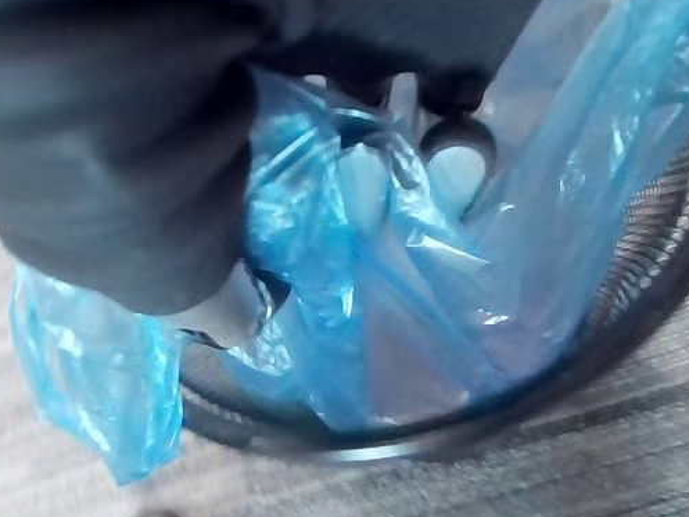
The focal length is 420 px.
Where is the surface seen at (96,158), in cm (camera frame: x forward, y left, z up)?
(4.4, 2.7, 1.1)

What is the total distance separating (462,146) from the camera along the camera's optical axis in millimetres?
105

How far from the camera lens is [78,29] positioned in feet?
0.116

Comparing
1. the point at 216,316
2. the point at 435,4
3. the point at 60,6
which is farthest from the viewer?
the point at 216,316

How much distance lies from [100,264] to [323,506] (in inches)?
17.55

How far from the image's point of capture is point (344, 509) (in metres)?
0.418

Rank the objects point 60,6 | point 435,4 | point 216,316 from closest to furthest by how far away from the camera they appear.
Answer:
point 60,6
point 435,4
point 216,316

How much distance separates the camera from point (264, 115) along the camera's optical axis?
0.262ft

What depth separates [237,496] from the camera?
43.5 centimetres

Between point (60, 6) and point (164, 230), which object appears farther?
point (164, 230)

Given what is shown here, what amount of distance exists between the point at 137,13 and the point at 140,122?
10 mm

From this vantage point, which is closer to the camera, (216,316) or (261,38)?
(261,38)

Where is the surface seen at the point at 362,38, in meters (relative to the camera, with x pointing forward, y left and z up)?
(0.057, -0.002, 0.028)

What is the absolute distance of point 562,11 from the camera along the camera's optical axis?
0.380ft

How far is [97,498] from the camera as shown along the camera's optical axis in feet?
1.509

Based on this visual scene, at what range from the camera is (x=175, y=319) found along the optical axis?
8.4cm

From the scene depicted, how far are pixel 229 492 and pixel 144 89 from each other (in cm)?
49.5

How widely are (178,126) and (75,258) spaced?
2.7 cm

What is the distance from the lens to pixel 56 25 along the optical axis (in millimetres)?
35

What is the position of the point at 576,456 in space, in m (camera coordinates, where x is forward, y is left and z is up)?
(0.405, -0.217, -0.187)

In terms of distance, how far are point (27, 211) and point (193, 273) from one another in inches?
0.93
